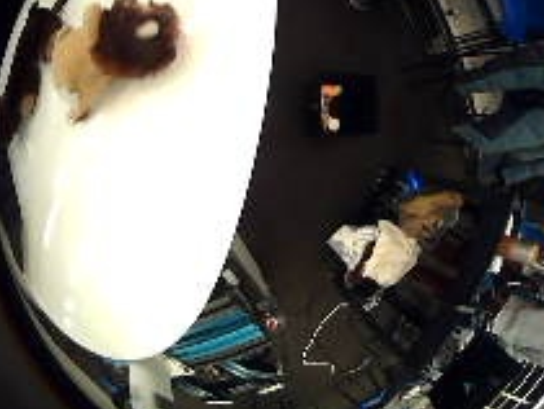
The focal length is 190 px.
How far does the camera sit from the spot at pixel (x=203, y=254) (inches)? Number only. 9.9
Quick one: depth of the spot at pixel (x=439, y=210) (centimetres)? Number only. 72.8
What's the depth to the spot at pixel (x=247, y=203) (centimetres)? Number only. 100.8
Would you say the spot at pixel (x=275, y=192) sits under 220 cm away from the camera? yep
